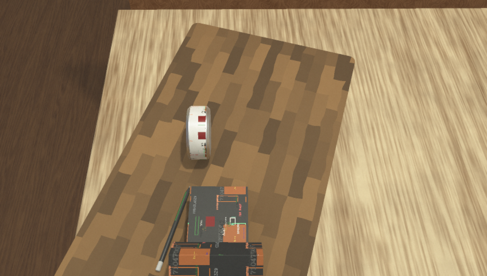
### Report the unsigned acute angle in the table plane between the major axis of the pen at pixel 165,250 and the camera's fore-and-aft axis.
~13 degrees

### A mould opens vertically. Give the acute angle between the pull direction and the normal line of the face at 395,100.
~0 degrees

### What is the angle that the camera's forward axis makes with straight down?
~36 degrees

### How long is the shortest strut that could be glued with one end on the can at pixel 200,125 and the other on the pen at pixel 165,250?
~1.6in

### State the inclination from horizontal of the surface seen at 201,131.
~35 degrees

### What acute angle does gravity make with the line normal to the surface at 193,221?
~0 degrees

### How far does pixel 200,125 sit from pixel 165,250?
~7.5in

